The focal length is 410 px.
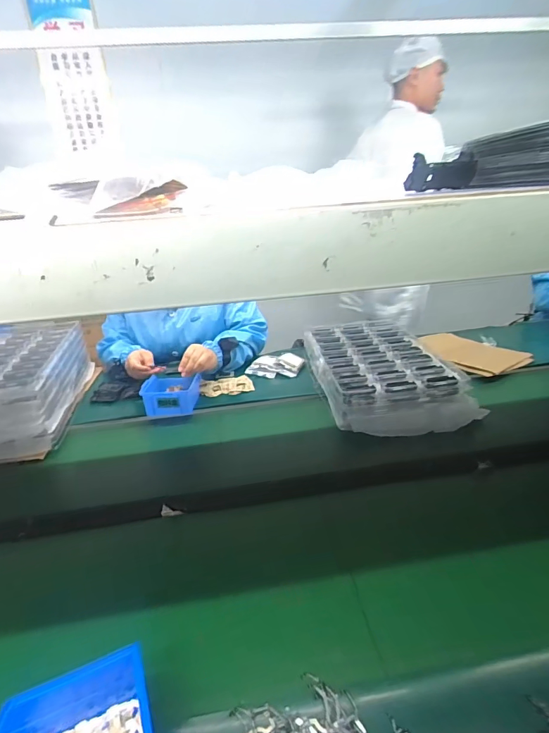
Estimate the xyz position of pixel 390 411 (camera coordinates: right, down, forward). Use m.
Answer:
(0.246, 0.095, 0.860)

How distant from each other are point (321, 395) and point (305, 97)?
1512 millimetres

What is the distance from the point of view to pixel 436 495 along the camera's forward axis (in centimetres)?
92.0

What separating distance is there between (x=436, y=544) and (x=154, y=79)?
7.255 feet

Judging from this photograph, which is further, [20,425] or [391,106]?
[391,106]

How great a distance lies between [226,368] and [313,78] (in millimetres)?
1421

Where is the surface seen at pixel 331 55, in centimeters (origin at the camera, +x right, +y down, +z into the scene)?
(23.2, -127.4, 166.1)

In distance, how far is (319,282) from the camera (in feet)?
0.82

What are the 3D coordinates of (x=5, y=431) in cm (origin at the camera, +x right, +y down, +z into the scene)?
(-54.2, 13.1, 81.6)

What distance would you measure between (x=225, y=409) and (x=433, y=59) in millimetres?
1485

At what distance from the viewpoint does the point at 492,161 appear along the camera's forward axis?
43.8 cm

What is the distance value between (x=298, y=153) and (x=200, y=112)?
521 millimetres

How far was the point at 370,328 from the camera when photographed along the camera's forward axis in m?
1.25

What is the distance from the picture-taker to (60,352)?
0.99 m

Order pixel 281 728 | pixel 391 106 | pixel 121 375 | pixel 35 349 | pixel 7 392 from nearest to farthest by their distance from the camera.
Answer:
pixel 281 728
pixel 7 392
pixel 35 349
pixel 121 375
pixel 391 106

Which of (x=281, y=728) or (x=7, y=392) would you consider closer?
(x=281, y=728)

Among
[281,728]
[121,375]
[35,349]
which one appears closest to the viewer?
[281,728]

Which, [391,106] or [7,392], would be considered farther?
[391,106]

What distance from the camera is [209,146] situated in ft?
6.77

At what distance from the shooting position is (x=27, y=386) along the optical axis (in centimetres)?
81.5

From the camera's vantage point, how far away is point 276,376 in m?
1.11

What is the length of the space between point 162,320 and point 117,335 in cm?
15.2

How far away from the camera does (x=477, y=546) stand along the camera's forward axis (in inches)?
32.85
